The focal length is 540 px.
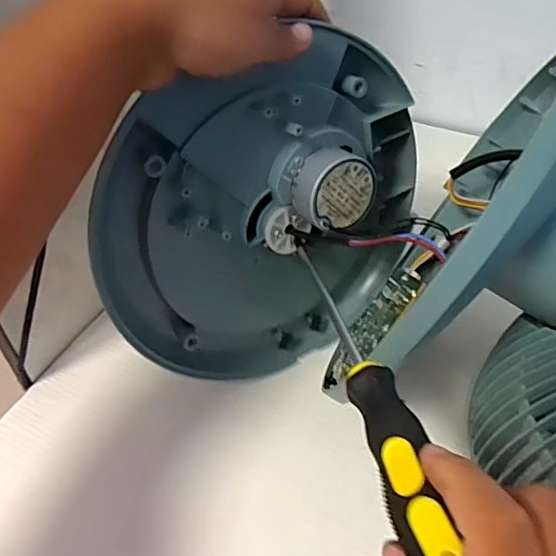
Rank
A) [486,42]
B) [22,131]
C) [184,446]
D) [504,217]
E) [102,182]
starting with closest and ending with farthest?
[22,131], [504,217], [102,182], [184,446], [486,42]

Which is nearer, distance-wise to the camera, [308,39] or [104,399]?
[308,39]

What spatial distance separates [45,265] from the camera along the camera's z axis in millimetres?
371

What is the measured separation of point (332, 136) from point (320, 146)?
1.2 cm

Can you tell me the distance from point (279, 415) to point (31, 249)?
0.224 metres

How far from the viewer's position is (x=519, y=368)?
0.319 m

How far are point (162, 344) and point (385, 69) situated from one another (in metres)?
0.232

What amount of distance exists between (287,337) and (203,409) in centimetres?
8.1

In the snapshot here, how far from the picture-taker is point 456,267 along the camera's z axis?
22.6cm

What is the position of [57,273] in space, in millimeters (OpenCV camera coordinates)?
(-160, -4, 384)

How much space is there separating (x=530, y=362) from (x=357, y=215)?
5.13 inches

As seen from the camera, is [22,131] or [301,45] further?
[301,45]

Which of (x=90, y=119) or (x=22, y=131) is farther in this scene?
(x=90, y=119)

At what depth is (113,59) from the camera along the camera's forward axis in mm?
213

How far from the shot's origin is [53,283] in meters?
0.386

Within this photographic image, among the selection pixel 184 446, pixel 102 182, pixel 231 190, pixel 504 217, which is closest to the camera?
pixel 504 217

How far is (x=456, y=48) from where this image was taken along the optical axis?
62.9 centimetres

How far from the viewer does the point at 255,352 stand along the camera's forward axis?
402 mm

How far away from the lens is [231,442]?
0.375 metres

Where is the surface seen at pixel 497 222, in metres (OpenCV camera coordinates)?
(0.089, -0.023, 0.220)

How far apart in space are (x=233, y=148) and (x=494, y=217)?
0.488 ft

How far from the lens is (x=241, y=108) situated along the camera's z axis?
296mm

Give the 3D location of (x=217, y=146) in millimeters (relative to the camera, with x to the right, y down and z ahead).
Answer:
(-34, -74, 298)
